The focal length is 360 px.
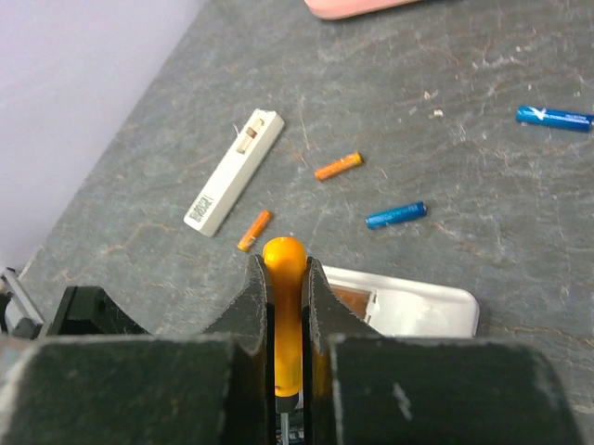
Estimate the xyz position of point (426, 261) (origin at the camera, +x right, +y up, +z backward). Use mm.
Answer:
(86, -26, -238)

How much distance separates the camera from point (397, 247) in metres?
0.26

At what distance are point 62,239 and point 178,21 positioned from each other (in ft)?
1.73

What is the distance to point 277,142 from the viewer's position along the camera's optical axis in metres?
0.39

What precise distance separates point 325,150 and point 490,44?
0.16 meters

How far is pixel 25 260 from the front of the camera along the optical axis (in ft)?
2.20

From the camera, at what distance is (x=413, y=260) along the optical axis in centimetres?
24.4

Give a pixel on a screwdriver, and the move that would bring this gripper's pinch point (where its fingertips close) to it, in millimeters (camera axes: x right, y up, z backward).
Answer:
[285,248], offset (-1, 9, 20)

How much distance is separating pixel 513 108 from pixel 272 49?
0.34m

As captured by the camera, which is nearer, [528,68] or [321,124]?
[528,68]

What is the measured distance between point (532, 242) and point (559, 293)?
1.26 inches

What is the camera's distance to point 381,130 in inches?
12.40

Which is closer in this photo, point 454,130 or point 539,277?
point 539,277

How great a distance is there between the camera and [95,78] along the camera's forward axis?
0.69 metres

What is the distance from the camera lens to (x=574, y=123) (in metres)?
0.22

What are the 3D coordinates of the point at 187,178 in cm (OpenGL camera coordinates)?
(-13.5, 5.6, -45.5)

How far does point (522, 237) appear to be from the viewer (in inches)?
8.40
